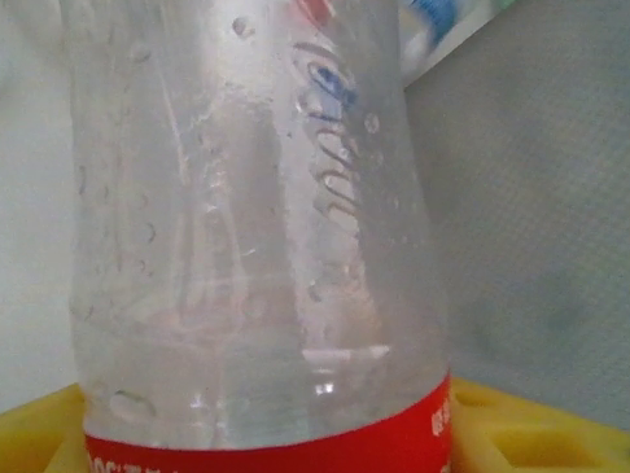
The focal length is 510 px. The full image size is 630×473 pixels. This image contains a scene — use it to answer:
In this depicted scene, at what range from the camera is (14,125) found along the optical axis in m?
0.226

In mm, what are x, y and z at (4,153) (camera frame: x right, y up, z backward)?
(-143, 38, -222)

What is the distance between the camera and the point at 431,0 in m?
0.316

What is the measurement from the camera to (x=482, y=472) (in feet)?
0.210

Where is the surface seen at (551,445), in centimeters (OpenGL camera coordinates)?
(3.2, -2.9, -7.4)

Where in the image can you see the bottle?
(250,224)

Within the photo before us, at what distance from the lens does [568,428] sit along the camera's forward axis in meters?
0.074

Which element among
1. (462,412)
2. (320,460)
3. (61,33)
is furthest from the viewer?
(61,33)

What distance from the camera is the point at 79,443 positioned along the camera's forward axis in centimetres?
6.6

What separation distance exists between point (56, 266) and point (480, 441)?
0.687ft

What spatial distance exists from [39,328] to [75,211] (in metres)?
0.055

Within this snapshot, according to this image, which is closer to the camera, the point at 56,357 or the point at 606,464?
the point at 606,464

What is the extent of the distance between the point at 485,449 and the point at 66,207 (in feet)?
0.718

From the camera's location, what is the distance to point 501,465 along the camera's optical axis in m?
0.064

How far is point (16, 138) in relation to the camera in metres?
0.226

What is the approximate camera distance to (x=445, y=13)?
326 mm

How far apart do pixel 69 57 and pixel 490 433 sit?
253 millimetres
